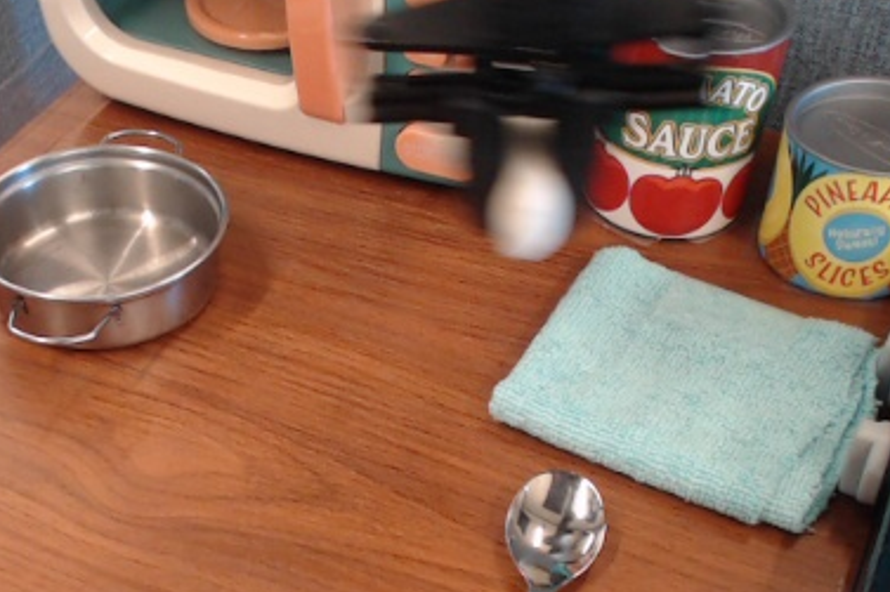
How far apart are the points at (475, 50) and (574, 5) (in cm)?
3.0
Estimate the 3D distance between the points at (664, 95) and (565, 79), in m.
0.03
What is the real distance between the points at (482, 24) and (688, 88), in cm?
6.2
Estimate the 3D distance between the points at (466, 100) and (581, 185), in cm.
4.6
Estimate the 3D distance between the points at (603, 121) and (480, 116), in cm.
3.5
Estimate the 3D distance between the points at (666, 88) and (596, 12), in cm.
3.0
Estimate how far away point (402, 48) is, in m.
0.40
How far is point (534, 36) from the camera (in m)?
0.39
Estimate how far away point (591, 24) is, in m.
0.39
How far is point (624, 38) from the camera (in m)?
0.39
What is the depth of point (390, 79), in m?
0.42
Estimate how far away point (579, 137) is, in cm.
41.3
